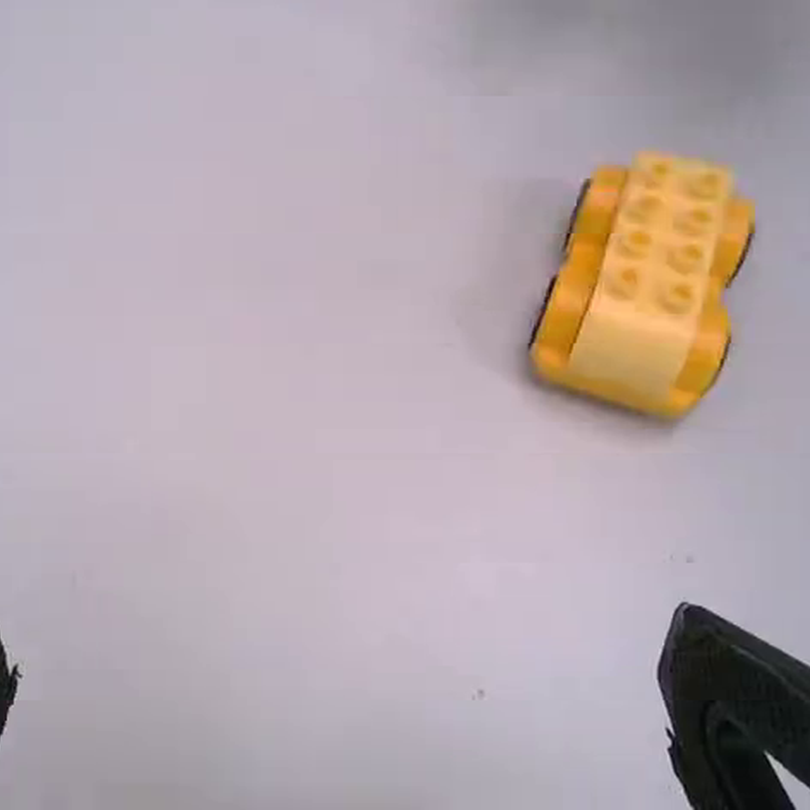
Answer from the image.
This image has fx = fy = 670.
How wide does the car measure?
0.054 m
how long is the car actually, not in the image
0.090 m
